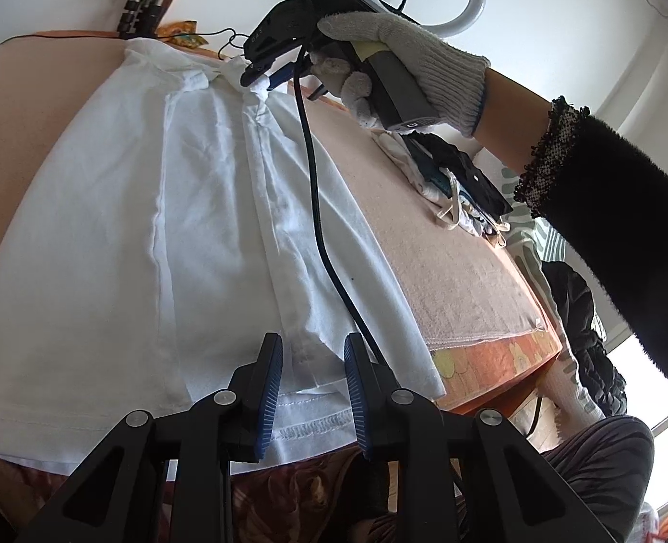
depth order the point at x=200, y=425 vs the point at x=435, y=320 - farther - The point at x=435, y=320
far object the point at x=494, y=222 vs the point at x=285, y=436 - The point at x=494, y=222
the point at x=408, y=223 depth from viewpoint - 32.5 cm
